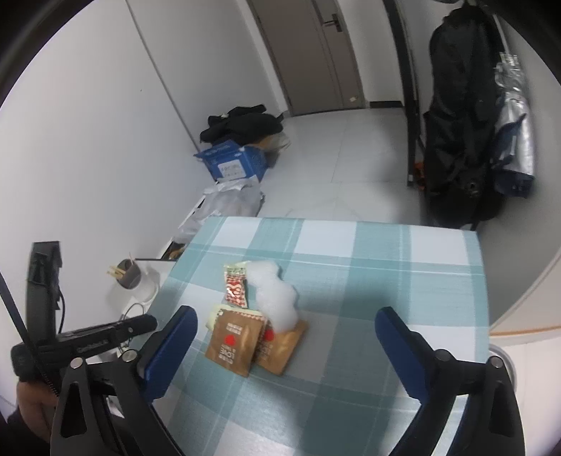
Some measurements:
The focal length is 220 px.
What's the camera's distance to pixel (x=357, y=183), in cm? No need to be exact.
105 centimetres
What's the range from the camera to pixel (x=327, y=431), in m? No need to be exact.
0.12 metres
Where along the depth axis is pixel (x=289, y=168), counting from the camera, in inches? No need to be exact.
54 inches
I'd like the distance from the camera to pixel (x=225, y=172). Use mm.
1309 millimetres
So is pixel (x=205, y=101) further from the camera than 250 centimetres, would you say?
nope
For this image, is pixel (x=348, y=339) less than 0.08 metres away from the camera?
nope
